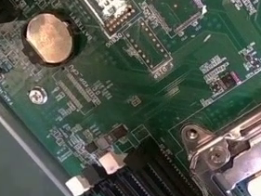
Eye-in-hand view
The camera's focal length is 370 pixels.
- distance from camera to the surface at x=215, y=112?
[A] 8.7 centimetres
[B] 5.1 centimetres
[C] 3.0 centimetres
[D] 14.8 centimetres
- [D] 14.8 centimetres
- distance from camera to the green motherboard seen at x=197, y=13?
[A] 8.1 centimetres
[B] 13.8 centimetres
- [B] 13.8 centimetres
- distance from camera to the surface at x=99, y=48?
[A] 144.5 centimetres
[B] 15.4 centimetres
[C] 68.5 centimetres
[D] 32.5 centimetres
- [B] 15.4 centimetres
